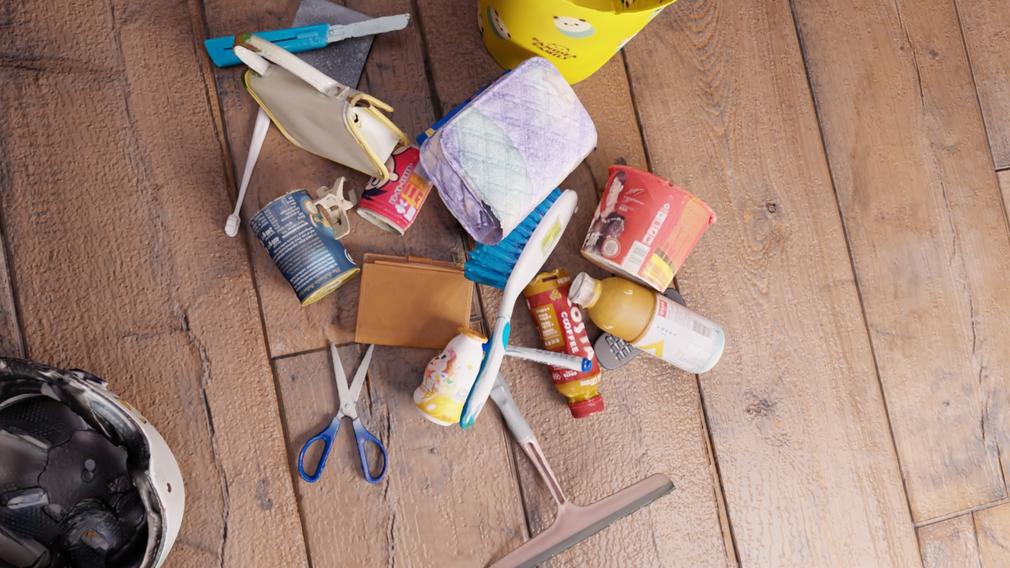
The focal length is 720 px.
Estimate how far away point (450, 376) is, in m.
0.789
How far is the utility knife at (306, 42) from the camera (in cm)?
83.9
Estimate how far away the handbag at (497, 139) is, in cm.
79.6
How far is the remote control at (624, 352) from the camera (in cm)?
89.0
